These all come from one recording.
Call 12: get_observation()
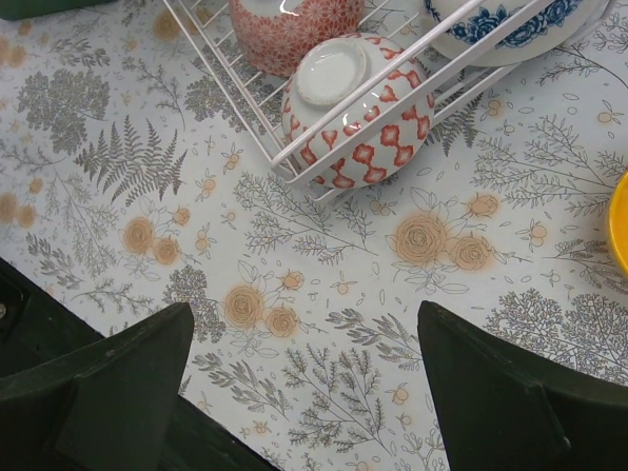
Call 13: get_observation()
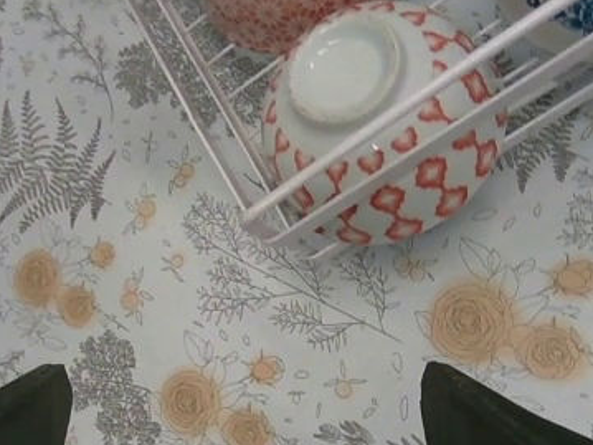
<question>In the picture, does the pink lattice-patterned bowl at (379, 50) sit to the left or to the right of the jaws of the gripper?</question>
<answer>Right.</answer>
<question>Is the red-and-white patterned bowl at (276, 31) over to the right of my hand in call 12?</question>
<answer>No.</answer>
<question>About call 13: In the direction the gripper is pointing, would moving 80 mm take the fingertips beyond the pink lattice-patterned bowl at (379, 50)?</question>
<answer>No.</answer>
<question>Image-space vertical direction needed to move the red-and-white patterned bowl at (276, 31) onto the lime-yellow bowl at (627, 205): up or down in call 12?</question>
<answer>Down.</answer>
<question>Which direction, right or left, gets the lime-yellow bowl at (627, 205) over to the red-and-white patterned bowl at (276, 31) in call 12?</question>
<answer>Left.</answer>
